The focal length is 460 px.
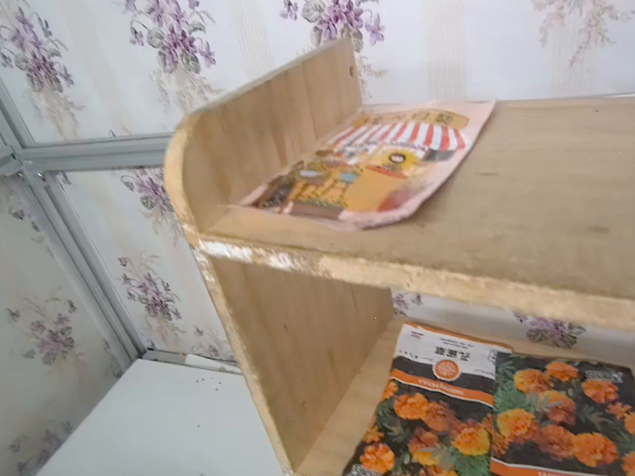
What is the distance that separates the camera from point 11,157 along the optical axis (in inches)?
28.83

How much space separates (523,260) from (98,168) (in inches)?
26.79

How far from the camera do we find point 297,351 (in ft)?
1.153

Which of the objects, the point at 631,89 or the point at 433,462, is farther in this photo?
the point at 631,89

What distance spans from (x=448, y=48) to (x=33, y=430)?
2.728 ft

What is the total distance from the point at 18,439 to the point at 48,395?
0.239 ft

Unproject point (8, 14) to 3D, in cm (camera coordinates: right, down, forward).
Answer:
(-39.8, -26.8, 65.4)

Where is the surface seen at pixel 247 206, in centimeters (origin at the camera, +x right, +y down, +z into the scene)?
(-3.9, -1.6, 27.1)

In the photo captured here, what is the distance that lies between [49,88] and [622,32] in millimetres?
706

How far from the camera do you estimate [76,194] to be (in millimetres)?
785

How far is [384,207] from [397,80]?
1.017ft

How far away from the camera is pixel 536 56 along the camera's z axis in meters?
0.439

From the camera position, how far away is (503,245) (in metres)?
0.189

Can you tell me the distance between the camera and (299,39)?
1.722 ft

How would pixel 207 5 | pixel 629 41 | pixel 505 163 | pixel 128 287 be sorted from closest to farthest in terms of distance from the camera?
1. pixel 505 163
2. pixel 629 41
3. pixel 207 5
4. pixel 128 287

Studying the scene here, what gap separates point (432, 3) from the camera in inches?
17.95

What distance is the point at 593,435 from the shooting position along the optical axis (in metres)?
0.324

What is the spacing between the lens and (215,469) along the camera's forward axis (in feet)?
2.105

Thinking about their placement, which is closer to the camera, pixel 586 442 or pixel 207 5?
pixel 586 442

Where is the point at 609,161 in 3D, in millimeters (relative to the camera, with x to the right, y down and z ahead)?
(151, -37, 228)

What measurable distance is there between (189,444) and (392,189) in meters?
0.592

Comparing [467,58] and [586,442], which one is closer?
[586,442]

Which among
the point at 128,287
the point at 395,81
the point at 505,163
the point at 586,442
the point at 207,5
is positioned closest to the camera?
the point at 505,163
